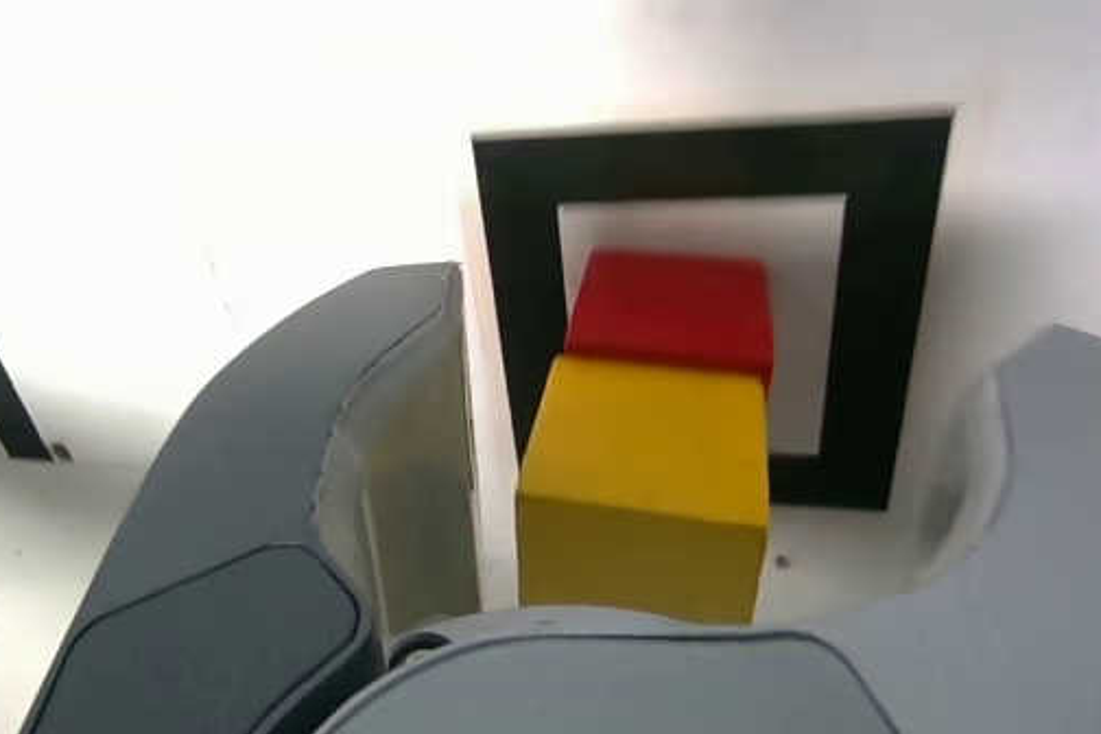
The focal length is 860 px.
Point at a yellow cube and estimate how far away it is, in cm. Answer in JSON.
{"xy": [645, 468], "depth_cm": 14.3}
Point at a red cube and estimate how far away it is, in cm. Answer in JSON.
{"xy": [684, 311], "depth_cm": 17.6}
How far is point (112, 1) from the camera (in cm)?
19.7
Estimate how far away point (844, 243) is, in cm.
18.4
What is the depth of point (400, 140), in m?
0.198
